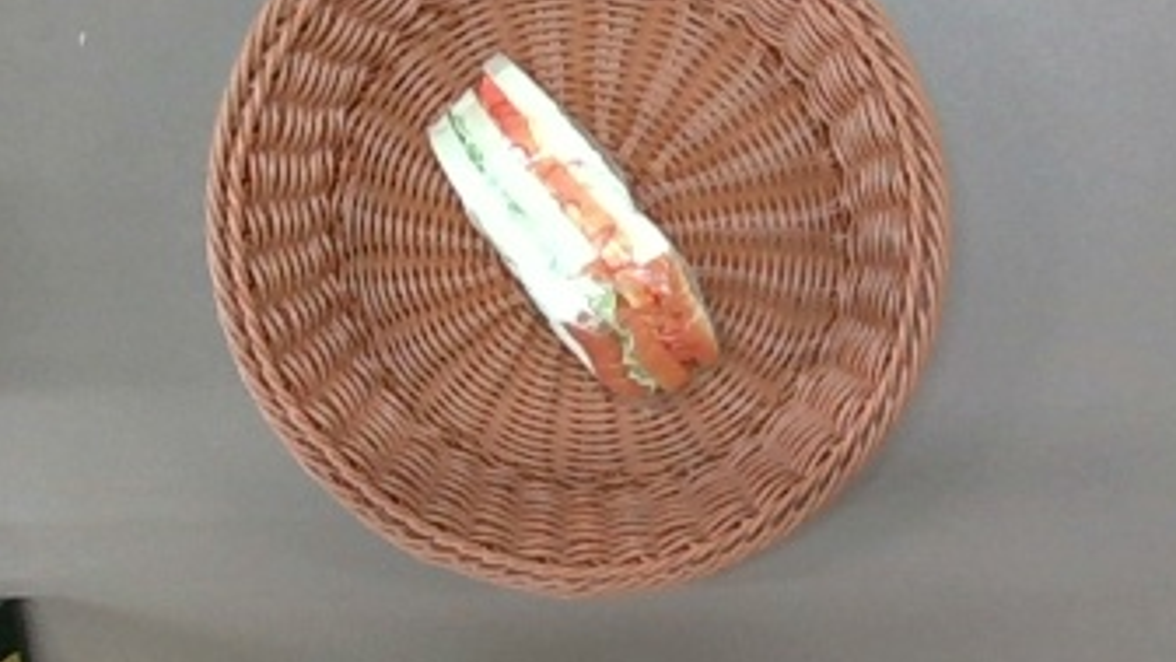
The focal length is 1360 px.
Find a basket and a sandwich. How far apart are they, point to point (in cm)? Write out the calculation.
Basket: at (355, 12), depth ≈ 54.2 cm
Sandwich: at (572, 274), depth ≈ 52.6 cm
Offset in the image plane ≈ 14.1 cm
Depth offset = 54.2 - 52.6 = 1.6 cm
Total distance = sqrt(offset in the image plane^2 + depth offset^2) = sqrt(14.1^2 + 1.6^2) = 14.2 cm
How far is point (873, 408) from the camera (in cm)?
56.2
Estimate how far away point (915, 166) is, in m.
0.543
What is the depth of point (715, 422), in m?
0.601
